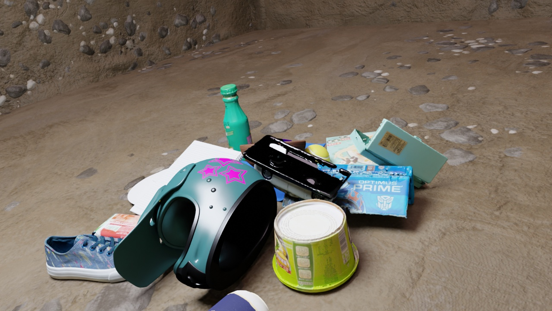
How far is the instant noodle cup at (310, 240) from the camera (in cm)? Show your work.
Edges: (315, 199), (315, 292)
Actual size ≈ 15.6 cm
Size in the image = 292 − 199 = 93 px
Focal length ≈ 400 px
Depth = focal length × actual size / size in the image = 400 × 15.6 / 93 = 67.1 cm
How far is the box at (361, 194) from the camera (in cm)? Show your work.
Edges: (319, 168), (412, 170)
Actual size ≈ 18.5 cm
Size in the image = √((412 − 319)² + (170 − 168)²) = 93 px
Depth = focal length × actual size / size in the image = 400 × 18.5 / 93 = 79.6 cm
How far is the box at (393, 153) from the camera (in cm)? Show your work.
Edges: (354, 129), (434, 177)
Actual size ≈ 18.8 cm
Size in the image = √((434 − 354)² + (177 − 129)²) = 93 px
Depth = focal length × actual size / size in the image = 400 × 18.8 / 93 = 80.9 cm
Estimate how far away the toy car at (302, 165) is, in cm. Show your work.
Edges: (242, 151), (336, 194)
Actual size ≈ 19.8 cm
Size in the image = √((336 − 242)² + (194 − 151)²) = 103 px
Depth = focal length × actual size / size in the image = 400 × 19.8 / 103 = 76.9 cm
